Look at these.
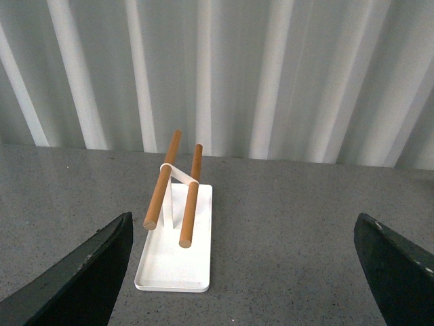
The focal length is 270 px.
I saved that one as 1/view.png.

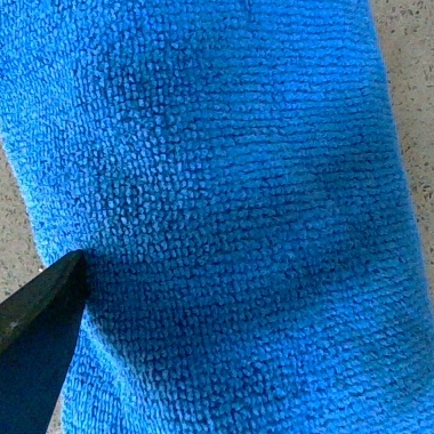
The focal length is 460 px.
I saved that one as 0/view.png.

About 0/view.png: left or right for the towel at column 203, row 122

Left, judging by the image.

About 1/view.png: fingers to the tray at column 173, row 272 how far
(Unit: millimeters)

About 341 millimeters from the tray at column 173, row 272.

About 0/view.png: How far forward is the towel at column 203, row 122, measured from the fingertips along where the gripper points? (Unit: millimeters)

It's 6 millimeters.

